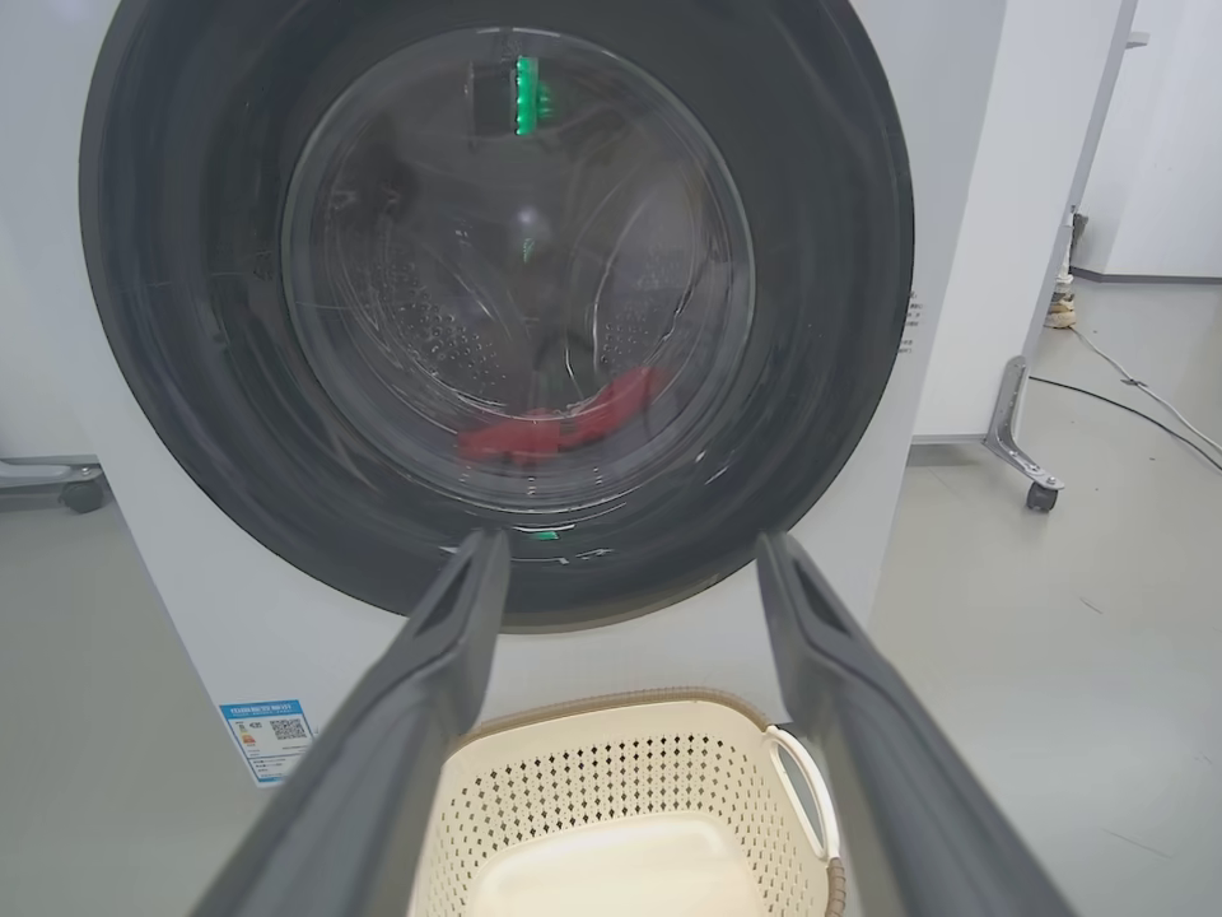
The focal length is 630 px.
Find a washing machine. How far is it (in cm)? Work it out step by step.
Position in the image: (466, 252)
Endpoints: (71, 392), (915, 383)
Apparent span = √((915 − 71)² + (392 − 383)²) = 844 px
True span ≈ 54.7 cm
Depth = focal length × true span / apparent span = 630 × 54.7 / 844 = 40.8 cm
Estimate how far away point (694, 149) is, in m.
0.374
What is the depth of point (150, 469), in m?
0.394
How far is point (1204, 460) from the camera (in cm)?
123.3
